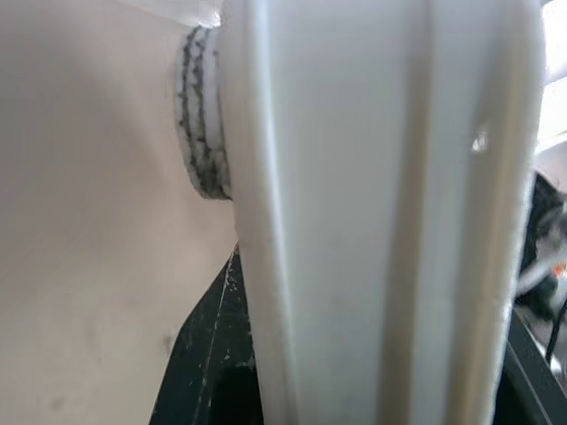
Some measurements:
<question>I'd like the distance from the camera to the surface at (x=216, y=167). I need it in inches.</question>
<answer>2.5 in.</answer>
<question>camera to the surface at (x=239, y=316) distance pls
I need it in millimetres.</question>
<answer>66 mm.</answer>
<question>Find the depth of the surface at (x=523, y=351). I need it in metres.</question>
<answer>0.064 m.</answer>
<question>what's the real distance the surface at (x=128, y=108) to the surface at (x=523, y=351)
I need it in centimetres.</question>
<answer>19.2 cm.</answer>
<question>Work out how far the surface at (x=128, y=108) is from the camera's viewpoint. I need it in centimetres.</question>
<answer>19.7 cm.</answer>
